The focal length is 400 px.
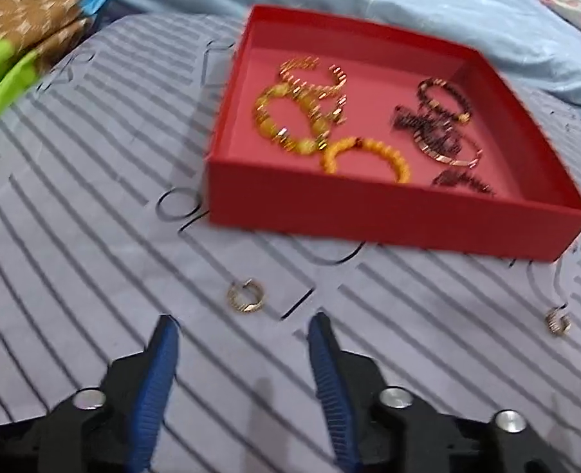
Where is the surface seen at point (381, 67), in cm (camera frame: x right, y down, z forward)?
(9.8, -17.2, 37.6)

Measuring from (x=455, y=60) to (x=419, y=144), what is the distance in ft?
0.490

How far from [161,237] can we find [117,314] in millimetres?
52

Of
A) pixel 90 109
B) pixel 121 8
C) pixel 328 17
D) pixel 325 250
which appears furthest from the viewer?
pixel 121 8

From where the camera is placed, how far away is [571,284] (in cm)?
23.2

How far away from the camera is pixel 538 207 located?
196 millimetres

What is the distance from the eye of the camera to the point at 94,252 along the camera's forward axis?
19.5cm

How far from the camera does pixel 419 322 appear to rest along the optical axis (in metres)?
0.201

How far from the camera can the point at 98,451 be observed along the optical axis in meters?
0.060

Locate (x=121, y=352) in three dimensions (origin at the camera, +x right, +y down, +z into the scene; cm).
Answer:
(-7.6, 5.5, 16.5)

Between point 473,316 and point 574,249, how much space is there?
13.4 cm

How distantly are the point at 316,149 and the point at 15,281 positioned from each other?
0.209 m

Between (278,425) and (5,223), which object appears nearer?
(278,425)

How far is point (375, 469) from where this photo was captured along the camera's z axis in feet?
0.216

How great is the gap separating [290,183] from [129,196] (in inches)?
4.03

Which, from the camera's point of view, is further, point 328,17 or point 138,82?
point 328,17

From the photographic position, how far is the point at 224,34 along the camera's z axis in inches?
15.31

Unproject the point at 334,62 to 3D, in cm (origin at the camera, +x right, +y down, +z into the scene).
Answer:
(4.7, -17.0, 36.4)

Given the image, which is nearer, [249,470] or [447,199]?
[249,470]

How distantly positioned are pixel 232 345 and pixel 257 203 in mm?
72

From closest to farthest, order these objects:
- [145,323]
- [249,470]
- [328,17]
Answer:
1. [249,470]
2. [145,323]
3. [328,17]

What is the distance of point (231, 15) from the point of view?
46.7 cm

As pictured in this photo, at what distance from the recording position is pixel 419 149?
0.294m
